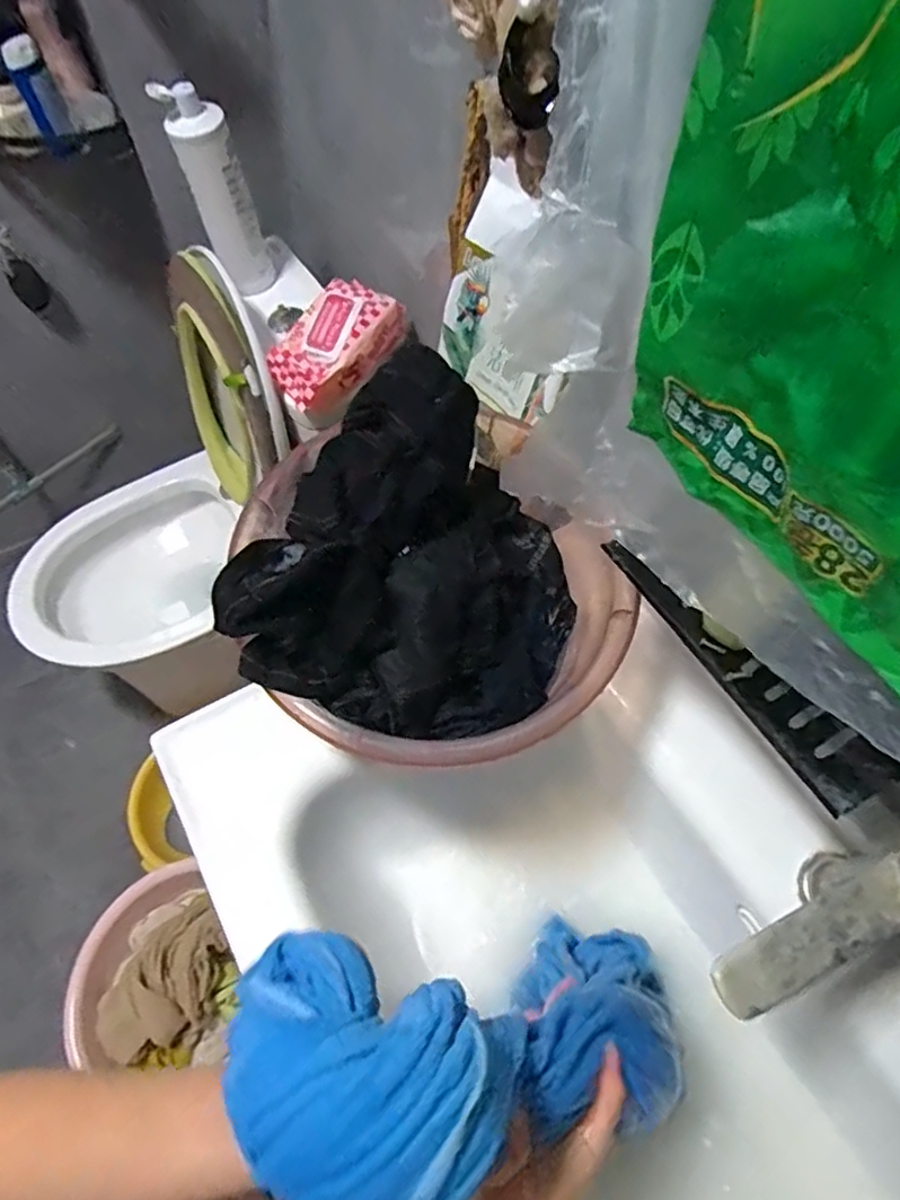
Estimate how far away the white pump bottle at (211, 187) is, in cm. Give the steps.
Edge pixels: (176, 82), (265, 290)
True size ≈ 31.2 cm
Apparent size = √((265 − 176)² + (290 − 82)²) = 226 px
Focal length ≈ 670 px
Distance = focal length × true size / apparent size = 670 × 31.2 / 226 = 92.5 cm
